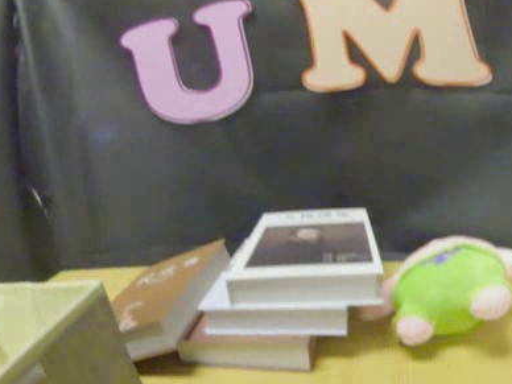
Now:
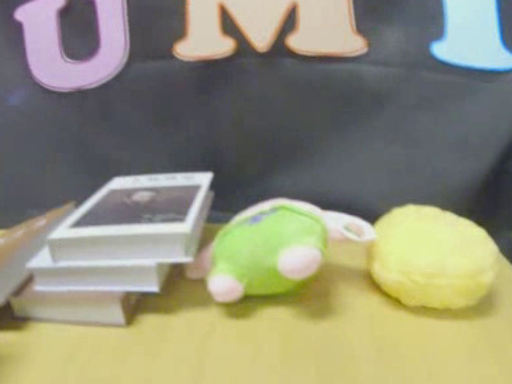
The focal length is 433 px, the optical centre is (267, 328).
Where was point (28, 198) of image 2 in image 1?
[155, 234]
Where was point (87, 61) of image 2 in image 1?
[209, 91]
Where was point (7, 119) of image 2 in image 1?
[128, 152]
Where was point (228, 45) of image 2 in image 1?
[358, 75]
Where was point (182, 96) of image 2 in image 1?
[312, 128]
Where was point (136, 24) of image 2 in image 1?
[257, 52]
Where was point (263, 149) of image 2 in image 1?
[401, 182]
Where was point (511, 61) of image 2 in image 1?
out of view
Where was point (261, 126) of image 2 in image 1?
[401, 158]
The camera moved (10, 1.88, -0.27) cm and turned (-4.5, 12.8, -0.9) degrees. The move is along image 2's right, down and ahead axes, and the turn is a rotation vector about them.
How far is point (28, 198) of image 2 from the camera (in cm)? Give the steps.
Same point in image 1: (155, 234)
Lens distortion: too large to triangulate
Estimated depth ≈ 82.4 cm
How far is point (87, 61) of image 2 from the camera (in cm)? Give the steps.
Same point in image 1: (209, 91)
Lens distortion: too large to triangulate
Estimated depth ≈ 63.3 cm
